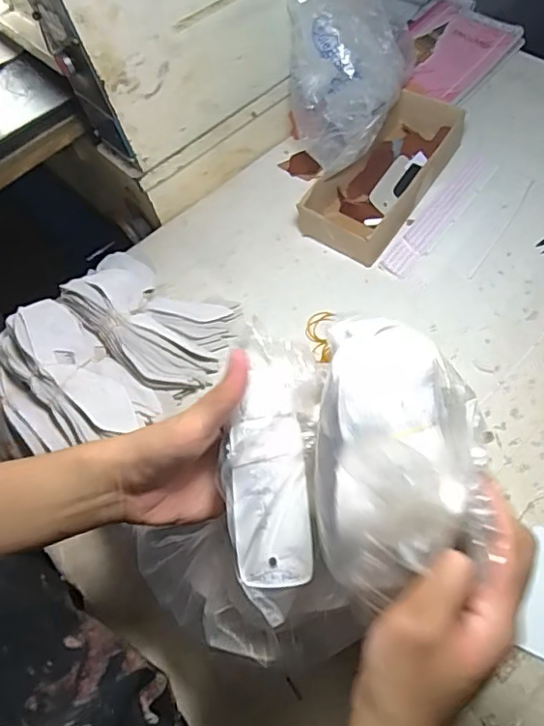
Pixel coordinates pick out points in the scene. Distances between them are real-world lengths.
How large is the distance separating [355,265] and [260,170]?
0.799 feet

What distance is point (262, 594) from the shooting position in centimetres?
37.6

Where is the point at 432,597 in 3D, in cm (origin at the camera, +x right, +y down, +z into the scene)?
(7.8, 11.1, 27.4)

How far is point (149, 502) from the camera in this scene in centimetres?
39.8

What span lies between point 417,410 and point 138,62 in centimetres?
52.8

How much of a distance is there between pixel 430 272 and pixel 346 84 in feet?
0.92

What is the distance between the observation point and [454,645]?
10.76 inches

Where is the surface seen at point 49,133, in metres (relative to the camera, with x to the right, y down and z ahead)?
(-0.306, -0.320, 0.752)

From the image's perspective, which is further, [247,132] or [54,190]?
[54,190]

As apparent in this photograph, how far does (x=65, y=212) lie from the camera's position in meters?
1.36

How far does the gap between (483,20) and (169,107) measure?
2.039 ft

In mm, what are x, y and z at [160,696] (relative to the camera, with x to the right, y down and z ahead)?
(-67, 206, 386)

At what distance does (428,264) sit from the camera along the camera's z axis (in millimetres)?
690

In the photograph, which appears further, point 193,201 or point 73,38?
point 193,201

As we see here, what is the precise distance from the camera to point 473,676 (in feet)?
0.90

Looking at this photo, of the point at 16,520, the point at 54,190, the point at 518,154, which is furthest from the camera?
the point at 54,190

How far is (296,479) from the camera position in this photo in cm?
37.3

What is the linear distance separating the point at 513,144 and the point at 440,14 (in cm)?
35.6

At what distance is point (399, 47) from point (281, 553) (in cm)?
71.8

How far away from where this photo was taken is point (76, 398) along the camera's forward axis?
55.2 centimetres

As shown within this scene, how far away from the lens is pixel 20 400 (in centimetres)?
58.3

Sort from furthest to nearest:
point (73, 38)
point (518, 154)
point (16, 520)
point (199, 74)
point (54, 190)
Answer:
point (54, 190), point (518, 154), point (199, 74), point (73, 38), point (16, 520)

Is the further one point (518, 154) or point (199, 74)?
point (518, 154)
